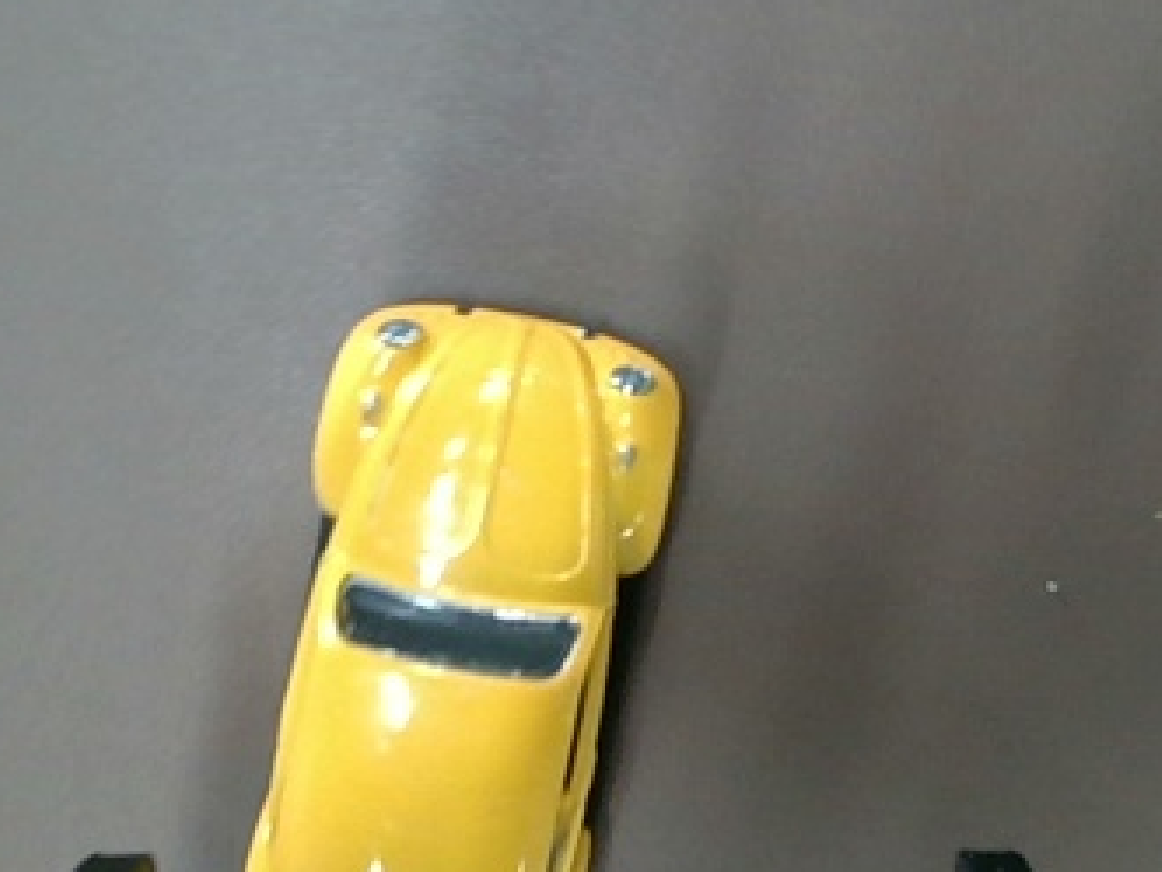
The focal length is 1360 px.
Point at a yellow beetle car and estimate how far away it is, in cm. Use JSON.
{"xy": [498, 450], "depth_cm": 17.3}
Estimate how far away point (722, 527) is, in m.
0.199
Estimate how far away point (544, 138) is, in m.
0.193
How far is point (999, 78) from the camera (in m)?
0.193
